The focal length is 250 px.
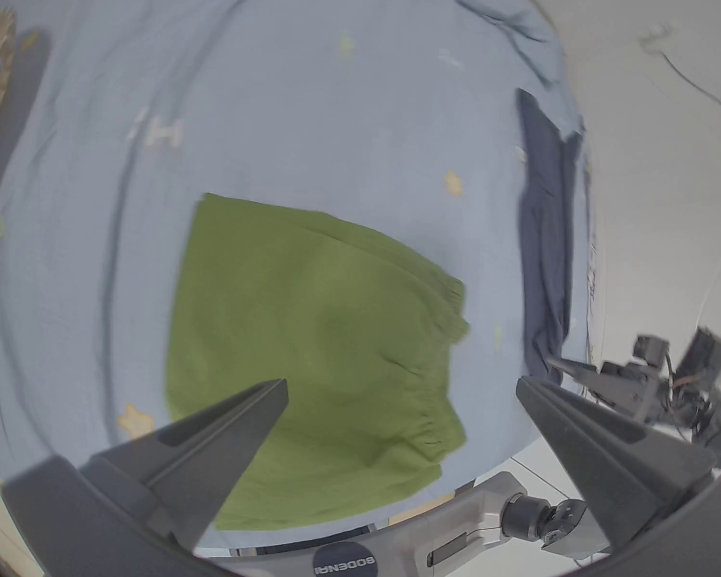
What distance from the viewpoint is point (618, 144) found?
48.9 cm

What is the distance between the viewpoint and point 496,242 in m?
0.34

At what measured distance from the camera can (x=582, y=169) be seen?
22.45 inches

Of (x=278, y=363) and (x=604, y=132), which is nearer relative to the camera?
(x=278, y=363)

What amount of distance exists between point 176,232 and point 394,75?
1.021 ft

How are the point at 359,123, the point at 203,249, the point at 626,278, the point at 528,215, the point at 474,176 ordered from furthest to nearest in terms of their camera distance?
the point at 626,278 > the point at 528,215 > the point at 474,176 > the point at 359,123 > the point at 203,249

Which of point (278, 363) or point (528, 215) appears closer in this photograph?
point (278, 363)

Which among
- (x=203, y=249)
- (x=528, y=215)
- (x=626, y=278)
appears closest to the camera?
(x=203, y=249)

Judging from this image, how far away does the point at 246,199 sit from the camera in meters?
0.20

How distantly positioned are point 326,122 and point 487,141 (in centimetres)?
27.8

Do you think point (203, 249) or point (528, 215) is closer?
point (203, 249)

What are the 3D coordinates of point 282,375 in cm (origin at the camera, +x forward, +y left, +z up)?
(20.2, 6.5, -7.2)

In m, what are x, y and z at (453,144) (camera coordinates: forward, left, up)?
(0.301, -0.129, 0.206)

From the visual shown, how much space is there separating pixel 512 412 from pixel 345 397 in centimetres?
35.8

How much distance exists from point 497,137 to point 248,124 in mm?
395

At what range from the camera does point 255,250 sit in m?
0.20

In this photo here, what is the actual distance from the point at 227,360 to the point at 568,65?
60.02 inches

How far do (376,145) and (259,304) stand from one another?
0.21 meters

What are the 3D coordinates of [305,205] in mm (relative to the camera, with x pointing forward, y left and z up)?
(224, 53, 76)

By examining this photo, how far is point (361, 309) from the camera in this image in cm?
21.9

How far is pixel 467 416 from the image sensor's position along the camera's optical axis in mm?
331

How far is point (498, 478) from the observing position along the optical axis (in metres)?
0.38

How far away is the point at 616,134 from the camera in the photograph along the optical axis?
0.49 m
